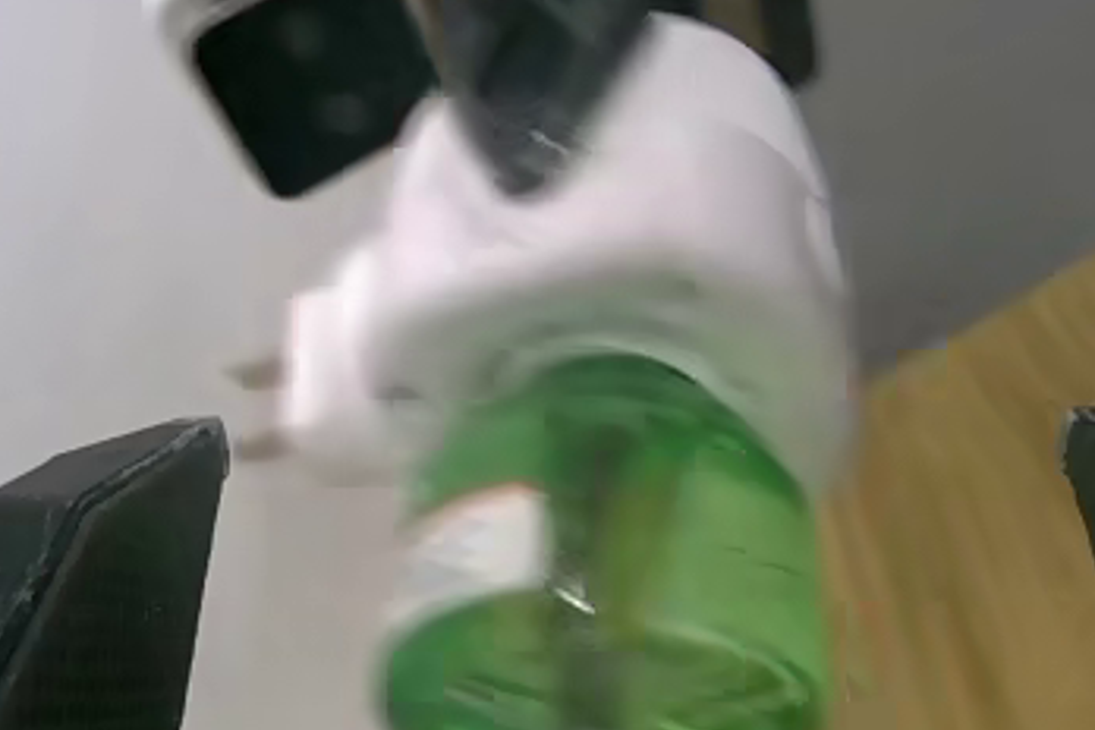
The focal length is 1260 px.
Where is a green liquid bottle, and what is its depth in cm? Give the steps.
Location: (618, 586)
Edge pixels: (401, 586), (819, 586)
Apparent span = 819 - 401 = 418 px
Real span ~ 3.9 cm
Distance = focal length * real span / apparent span = 1260 * 3.9 / 418 = 11.8 cm
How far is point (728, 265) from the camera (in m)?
0.122
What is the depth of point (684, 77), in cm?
13.9
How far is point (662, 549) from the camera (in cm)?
11.1
